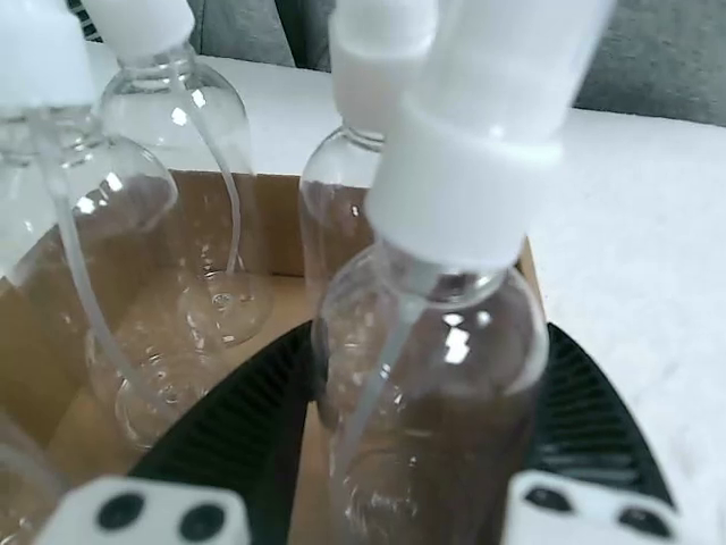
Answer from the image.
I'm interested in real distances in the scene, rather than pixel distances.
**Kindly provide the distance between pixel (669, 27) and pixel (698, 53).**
22 millimetres

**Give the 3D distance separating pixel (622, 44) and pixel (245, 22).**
237 millimetres

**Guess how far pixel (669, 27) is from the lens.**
269 millimetres

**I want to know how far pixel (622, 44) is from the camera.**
281 millimetres

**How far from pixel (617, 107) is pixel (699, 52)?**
47 millimetres

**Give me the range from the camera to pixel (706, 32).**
266 millimetres

